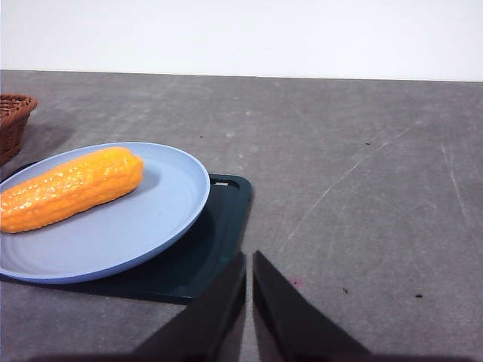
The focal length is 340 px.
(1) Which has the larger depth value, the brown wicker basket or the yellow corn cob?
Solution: The brown wicker basket
